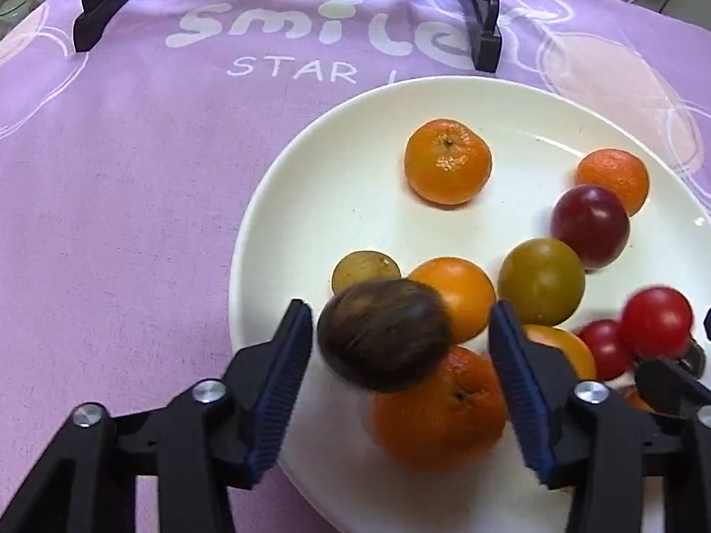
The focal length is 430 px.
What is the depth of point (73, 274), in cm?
16.1
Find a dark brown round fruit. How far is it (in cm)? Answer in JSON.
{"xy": [384, 335], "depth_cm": 10.9}
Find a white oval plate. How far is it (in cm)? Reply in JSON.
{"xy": [480, 526], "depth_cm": 12.3}
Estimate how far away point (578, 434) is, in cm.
6.8
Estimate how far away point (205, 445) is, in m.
0.061
